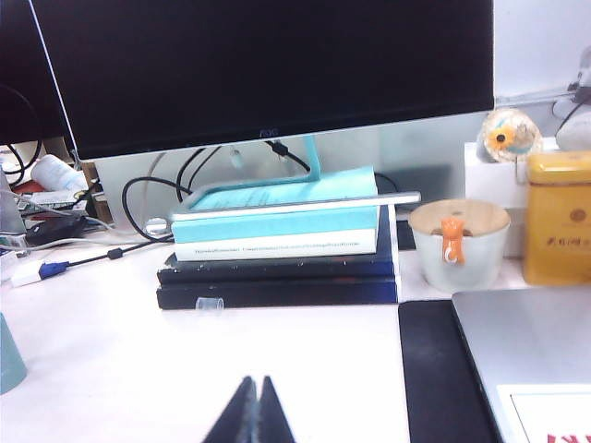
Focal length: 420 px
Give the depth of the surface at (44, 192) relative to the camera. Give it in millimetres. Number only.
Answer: 898
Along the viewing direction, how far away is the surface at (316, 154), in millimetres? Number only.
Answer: 597
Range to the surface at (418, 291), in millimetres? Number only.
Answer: 483
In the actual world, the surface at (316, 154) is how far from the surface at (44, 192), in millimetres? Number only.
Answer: 643
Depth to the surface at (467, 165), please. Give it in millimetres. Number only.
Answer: 500
